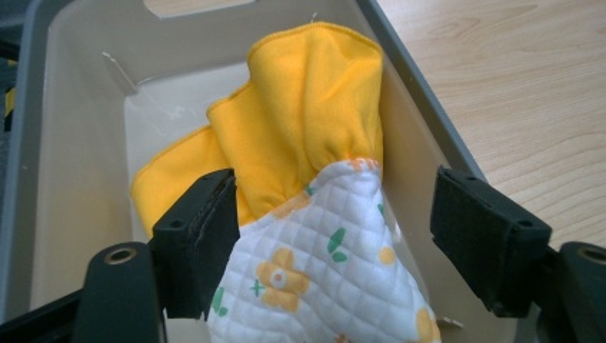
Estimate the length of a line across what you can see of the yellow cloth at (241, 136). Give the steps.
Physical size: about 16.2 cm
Opposite edges: (131, 188), (380, 73)
Size in pixels = sqrt((380 - 131)^2 + (188 - 73)^2) = 274 px
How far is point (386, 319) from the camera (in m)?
0.119
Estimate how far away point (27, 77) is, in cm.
15.4
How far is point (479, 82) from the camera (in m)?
0.277
